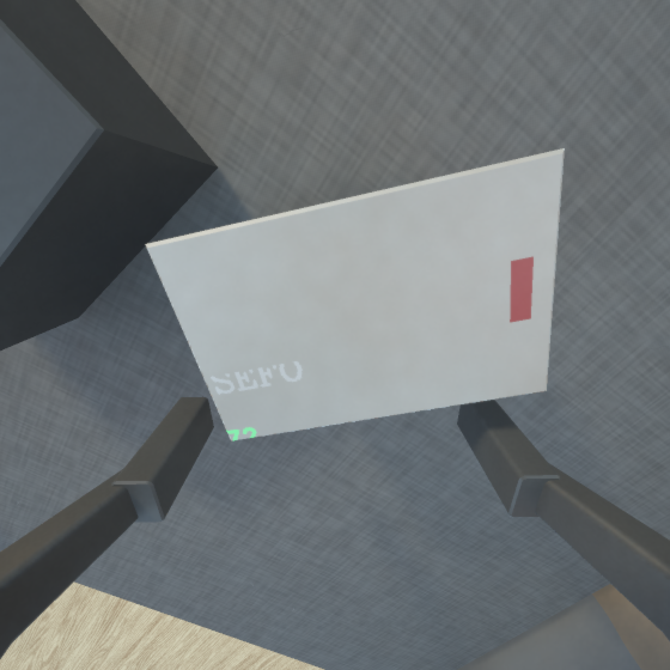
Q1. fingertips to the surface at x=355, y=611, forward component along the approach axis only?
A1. 0.066 meters

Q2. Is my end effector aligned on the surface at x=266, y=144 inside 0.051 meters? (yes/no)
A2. no

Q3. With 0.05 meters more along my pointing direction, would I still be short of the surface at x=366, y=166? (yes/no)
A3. yes

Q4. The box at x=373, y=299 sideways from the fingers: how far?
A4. 0.008 meters right

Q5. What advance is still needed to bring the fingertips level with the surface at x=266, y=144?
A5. 0.066 meters

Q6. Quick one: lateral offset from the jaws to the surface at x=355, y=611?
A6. 0.019 meters right

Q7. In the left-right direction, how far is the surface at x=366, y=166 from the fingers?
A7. 0.014 meters right

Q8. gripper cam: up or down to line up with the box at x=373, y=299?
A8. up

